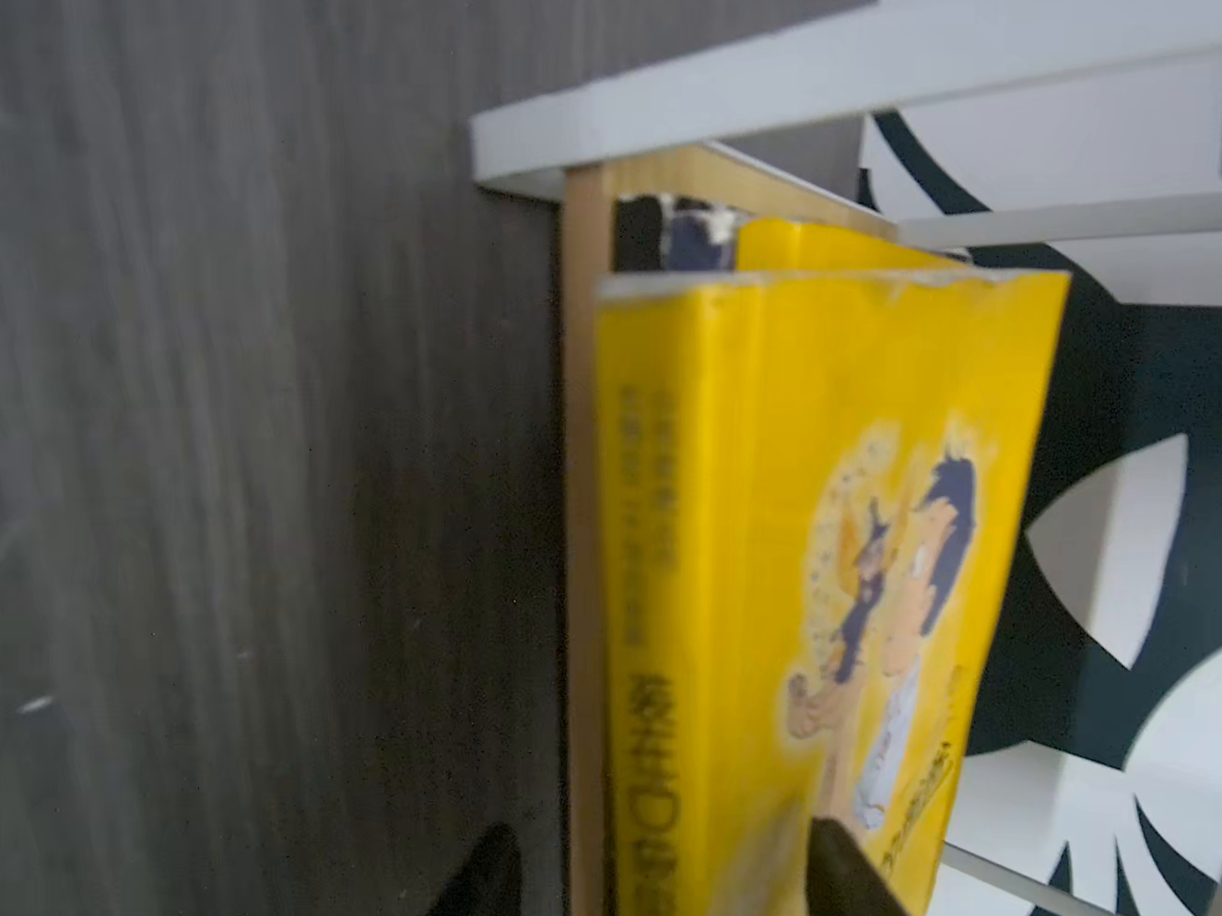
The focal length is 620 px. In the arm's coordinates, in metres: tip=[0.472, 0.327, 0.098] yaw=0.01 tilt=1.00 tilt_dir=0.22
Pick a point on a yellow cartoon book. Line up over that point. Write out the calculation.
Yellow cartoon book: pixel (908, 417)
Spot straight below the gripper: (663, 851)
Offset right in the picture ≈ 0.044 m
Offset up in the picture ≈ 0.058 m
Picture right, in the arm's axes = (cos(yaw), sin(yaw)) = (cos(0.01), sin(0.01)) = (1.000, 0.010)
Picture up, in the arm's axes = (-sin(yaw), cos(yaw)) = (-0.010, 1.000)
Move = offset right × picture right + offset up × picture up = 0.044 × (1.000, 0.010) + 0.058 × (-0.010, 1.000) = (0.043, 0.058) m
Goal = tip + move = (0.472, 0.327) + (0.043, 0.058) = (0.515, 0.385) m
Length of the move = √(0.043² + 0.058²) = 0.072 m
Already lined up (within 0.02 m)? 0.072 ≥ 0.02, so no
